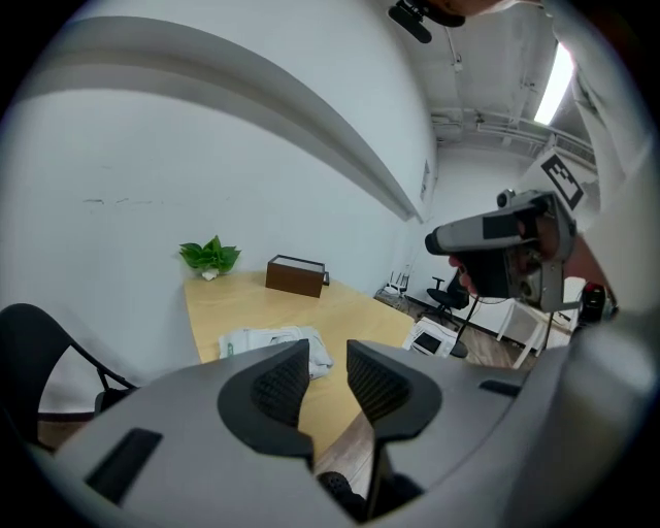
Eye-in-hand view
Can you measure the spot at <244, 258> to the small plant at <211, 256>? Give it in m.
0.159
Say the depth of the small plant at <211, 256>. Give it in m.
0.459
At what distance from the camera does the spot at <221, 210> appear? Give it in m.
0.483
Give me the depth of the spot at <210, 215>. Give it in m.
0.460
I need to know which of the spot at <368, 194> and the spot at <304, 384> is farther from the camera.
spot at <368, 194>
Give the 3D distance separating the spot at <417, 299> and the spot at <368, 194>. Give it in m.
2.315
From the camera, how far is the spot at <417, 302>? Give it in m.
2.657
